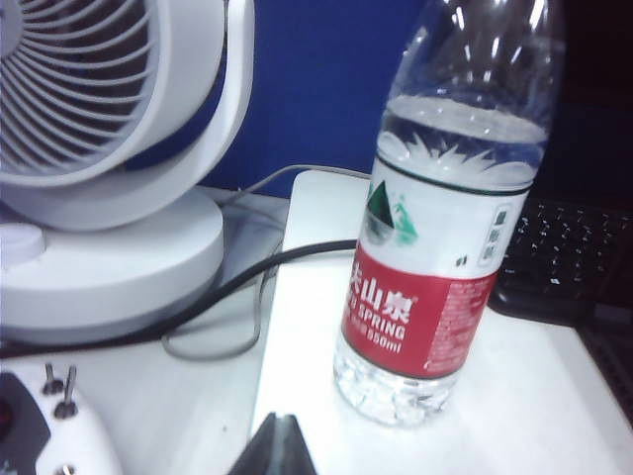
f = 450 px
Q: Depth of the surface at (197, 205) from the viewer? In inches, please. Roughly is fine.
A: approx. 16 in
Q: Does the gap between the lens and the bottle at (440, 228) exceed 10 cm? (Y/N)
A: Y
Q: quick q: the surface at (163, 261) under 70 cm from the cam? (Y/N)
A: Y
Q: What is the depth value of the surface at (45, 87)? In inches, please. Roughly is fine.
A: approx. 10 in
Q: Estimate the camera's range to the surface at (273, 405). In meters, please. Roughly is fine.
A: approx. 0.22 m
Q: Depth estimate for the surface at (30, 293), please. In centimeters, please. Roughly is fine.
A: approx. 27 cm
